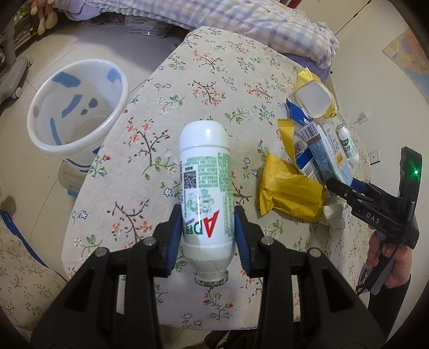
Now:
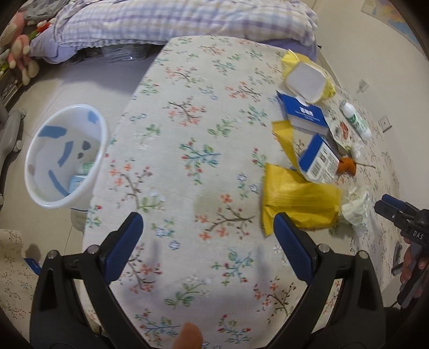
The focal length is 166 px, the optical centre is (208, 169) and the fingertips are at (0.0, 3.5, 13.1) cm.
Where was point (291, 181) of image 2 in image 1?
[286, 171]
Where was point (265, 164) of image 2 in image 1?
[267, 154]
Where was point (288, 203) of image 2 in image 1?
[281, 189]
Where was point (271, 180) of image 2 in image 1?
[270, 167]
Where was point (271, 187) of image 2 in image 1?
[269, 173]
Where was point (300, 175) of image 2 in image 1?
[294, 167]
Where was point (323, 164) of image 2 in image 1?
[314, 169]
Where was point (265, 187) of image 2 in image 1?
[263, 173]
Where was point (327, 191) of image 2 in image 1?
[315, 186]
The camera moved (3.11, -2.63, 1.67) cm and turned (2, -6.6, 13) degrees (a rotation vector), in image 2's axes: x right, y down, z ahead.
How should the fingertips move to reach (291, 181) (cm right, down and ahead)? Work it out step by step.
Same point in image 1: (286, 171)
Lens distortion: too large to triangulate
Estimated depth: about 16.0 cm
Right of the camera: about 8.9 cm
Down from the camera: about 1.3 cm
Offset = (right, down, depth) - fingertips = (8.9, 1.3, 16.0) - (0.0, 3.5, 13.1) = (8.9, -2.2, 2.9) cm
Is that point where the fingertips would close? no
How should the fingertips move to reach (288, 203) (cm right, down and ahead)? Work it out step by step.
Same point in image 1: (281, 189)
Lens distortion: too large to triangulate
Estimated depth: about 15.5 cm
Right of the camera: about 8.3 cm
Down from the camera: about 3.6 cm
Offset = (right, down, depth) - fingertips = (8.3, 3.6, 15.5) - (0.0, 3.5, 13.1) = (8.3, 0.1, 2.4) cm
Is that point where the fingertips would close? no
